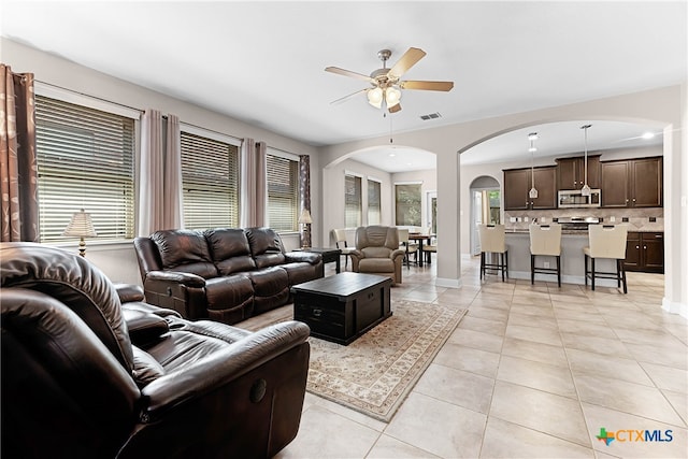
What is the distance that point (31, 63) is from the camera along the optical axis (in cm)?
280

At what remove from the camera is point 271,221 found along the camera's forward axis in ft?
18.5

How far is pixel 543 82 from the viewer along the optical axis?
11.6 ft

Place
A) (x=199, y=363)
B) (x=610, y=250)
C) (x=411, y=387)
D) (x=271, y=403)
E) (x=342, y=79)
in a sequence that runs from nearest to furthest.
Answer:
(x=199, y=363) < (x=271, y=403) < (x=411, y=387) < (x=342, y=79) < (x=610, y=250)

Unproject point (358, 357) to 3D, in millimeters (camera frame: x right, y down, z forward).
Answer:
(120, 1056, 2494)

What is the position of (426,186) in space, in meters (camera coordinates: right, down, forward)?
(2.57, -1.35, 9.45)

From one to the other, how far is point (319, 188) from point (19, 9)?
4789 mm

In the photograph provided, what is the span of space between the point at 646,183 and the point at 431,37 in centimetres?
690

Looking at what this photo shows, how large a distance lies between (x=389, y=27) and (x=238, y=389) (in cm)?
277

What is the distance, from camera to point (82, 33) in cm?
259

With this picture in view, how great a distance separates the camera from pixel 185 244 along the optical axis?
3.54 metres

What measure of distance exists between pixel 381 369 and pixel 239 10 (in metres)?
2.94

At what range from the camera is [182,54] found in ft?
9.50

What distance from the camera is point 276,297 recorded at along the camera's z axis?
378 centimetres

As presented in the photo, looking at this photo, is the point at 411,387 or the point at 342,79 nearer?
the point at 411,387

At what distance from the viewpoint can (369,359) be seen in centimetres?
245

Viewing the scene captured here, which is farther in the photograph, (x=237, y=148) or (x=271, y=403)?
(x=237, y=148)

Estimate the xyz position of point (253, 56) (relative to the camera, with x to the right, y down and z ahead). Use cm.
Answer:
(-89, -169, 295)

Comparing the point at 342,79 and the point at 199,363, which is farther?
the point at 342,79

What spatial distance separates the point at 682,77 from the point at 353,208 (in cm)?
603

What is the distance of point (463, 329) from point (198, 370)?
9.19 ft

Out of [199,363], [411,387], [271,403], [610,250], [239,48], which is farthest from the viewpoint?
[610,250]

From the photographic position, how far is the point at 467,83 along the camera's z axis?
11.7ft
